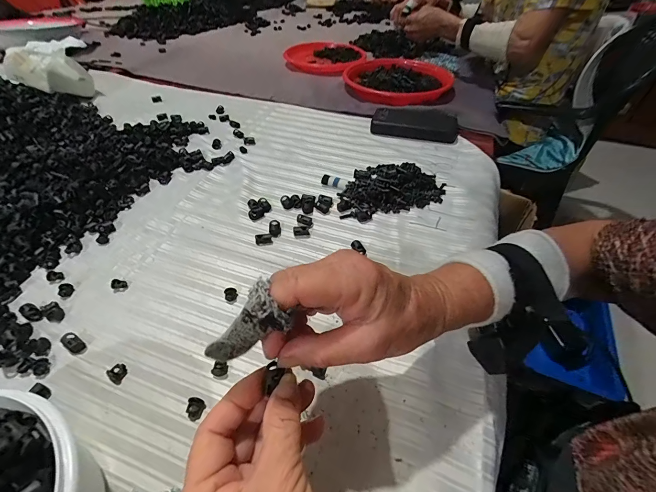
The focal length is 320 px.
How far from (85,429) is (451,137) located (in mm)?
606

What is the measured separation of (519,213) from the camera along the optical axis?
741 mm

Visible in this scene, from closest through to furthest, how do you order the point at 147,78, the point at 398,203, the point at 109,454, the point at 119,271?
the point at 109,454 → the point at 119,271 → the point at 398,203 → the point at 147,78

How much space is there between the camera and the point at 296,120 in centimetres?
64.8

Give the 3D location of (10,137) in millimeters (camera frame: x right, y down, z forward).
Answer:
(-515, -176, 527)

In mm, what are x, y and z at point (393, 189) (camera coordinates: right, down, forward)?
(92, -80, 459)

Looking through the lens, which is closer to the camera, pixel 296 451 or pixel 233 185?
pixel 296 451

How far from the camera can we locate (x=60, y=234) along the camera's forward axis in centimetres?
39.7

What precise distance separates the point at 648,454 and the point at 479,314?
0.142 meters

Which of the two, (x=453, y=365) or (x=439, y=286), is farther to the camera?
(x=453, y=365)

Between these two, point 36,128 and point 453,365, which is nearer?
point 453,365

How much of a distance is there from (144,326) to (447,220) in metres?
0.378

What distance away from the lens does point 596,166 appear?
1023mm

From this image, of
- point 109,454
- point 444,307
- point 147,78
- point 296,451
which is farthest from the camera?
point 147,78

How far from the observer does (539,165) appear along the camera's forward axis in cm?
74.0

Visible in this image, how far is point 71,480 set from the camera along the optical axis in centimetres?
18.1

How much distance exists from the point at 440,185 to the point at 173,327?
395mm

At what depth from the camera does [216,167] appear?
1.717 ft

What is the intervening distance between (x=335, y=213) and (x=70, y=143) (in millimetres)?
451

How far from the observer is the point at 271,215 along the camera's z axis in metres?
0.447

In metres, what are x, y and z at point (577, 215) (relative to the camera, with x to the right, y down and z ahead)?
(0.763, -0.094, 0.992)

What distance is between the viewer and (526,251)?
0.269 metres

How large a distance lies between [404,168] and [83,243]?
44.1cm
